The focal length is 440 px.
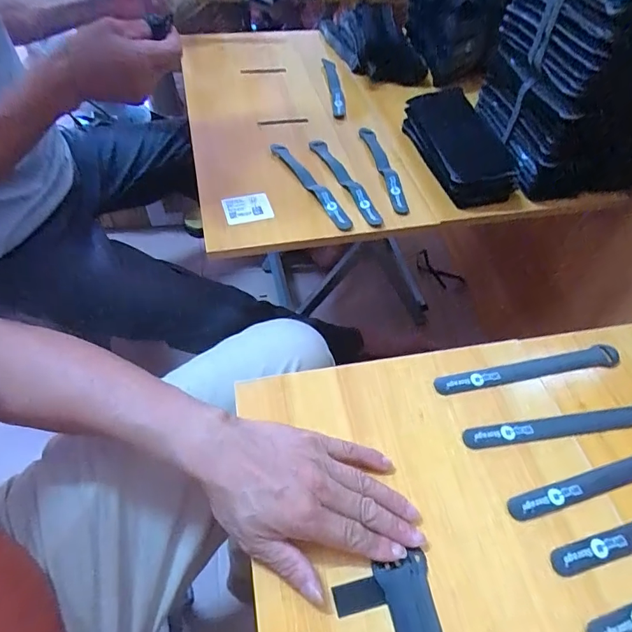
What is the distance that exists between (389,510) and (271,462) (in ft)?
0.326

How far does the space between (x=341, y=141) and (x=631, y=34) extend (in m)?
0.404

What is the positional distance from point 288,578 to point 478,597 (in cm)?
14.2

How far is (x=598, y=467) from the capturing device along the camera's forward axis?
0.384 meters

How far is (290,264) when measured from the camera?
1190 millimetres

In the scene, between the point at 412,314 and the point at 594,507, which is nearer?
the point at 594,507

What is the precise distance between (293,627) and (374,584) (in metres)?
0.065

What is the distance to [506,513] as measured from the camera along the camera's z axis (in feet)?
1.176

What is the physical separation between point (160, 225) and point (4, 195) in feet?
2.125

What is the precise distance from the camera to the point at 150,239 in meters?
1.209

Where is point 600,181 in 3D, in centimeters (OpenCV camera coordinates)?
(39.7, -18.7, 60.8)

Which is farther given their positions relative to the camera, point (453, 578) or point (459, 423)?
point (459, 423)

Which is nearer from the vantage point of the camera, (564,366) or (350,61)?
(564,366)

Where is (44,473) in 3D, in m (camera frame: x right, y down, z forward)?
(-0.246, 0.142, 0.395)

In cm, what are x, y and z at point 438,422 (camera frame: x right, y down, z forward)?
(11.3, 9.9, 40.3)

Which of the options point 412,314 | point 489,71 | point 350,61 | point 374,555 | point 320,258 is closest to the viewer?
point 374,555

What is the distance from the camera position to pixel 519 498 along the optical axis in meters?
0.363

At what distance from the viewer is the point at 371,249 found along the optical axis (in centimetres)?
88.0

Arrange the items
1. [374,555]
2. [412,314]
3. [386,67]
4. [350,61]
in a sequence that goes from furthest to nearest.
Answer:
1. [412,314]
2. [386,67]
3. [350,61]
4. [374,555]

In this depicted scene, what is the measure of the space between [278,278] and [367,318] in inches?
12.69

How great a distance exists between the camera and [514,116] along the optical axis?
615mm

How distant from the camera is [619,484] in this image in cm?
37.7

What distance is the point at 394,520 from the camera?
1.098 ft
